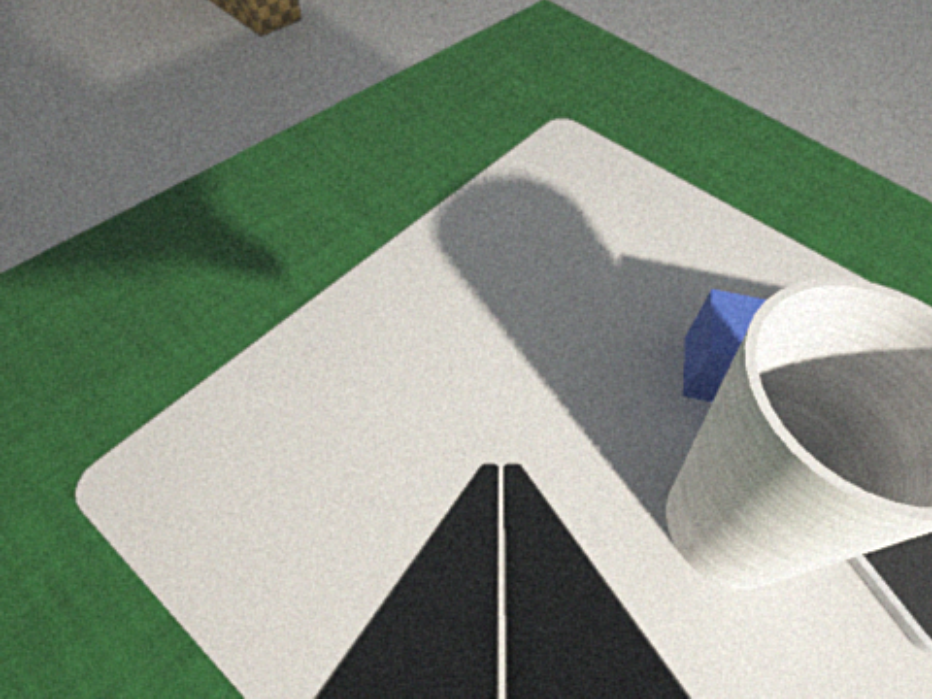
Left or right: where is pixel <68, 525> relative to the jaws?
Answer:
left
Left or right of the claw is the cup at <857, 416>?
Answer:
right
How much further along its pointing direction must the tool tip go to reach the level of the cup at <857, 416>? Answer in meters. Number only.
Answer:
0.071
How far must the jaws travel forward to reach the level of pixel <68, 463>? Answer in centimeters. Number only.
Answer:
10.3
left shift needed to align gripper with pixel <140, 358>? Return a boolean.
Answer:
True
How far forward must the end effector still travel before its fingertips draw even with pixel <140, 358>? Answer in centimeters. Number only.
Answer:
13.8
